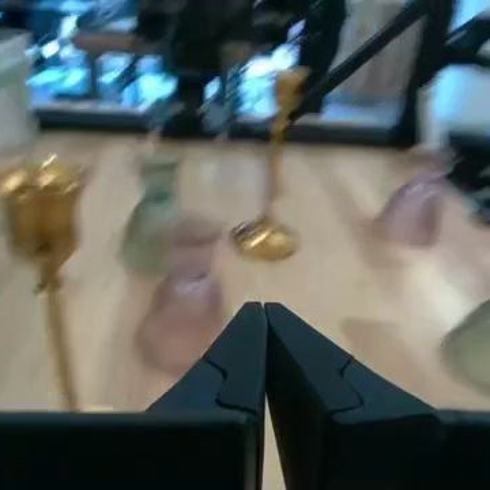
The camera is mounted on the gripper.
[request] What direction should the gripper shift laterally to get farther from the pink bell-shaped holder @ 181,328? Return JSON.
[reply] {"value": "right"}
[request] In the photo, does the pink bell-shaped holder @ 181,328 lie right or left of the gold candle stick holder @ 266,238? Return JSON.
[reply] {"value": "left"}
[request] For reaching the gold candle stick holder @ 266,238, does the pink bell-shaped holder @ 181,328 go up or down in the picture? Return JSON.
[reply] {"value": "up"}
[request] If the robot picked up the pink bell-shaped holder @ 181,328 and carried it to the gold candle stick holder @ 266,238, would that object end up farther from the camera or closer to it than where it started? Return JSON.
[reply] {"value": "farther"}
